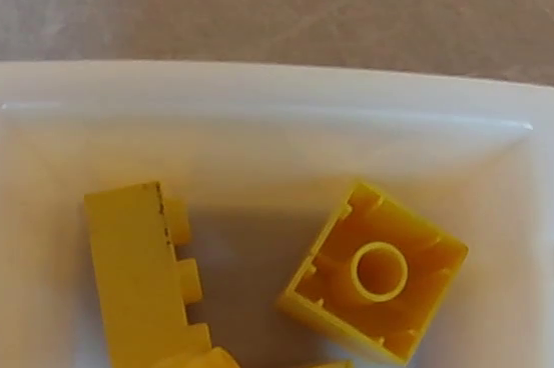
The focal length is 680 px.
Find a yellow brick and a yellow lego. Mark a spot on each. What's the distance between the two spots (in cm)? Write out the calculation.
Yellow brick: at (149, 289), depth ≈ 15.8 cm
Yellow lego: at (372, 282), depth ≈ 15.1 cm
Offset across the image ≈ 5.1 cm
Depth offset = 15.8 − 15.1 = 0.7 cm
Total distance = √(offset across the image² + depth offset²) = √(5.1² + 0.7²) = 5.1 cm
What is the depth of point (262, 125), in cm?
12.2
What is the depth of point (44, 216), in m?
0.146
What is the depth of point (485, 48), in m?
0.201
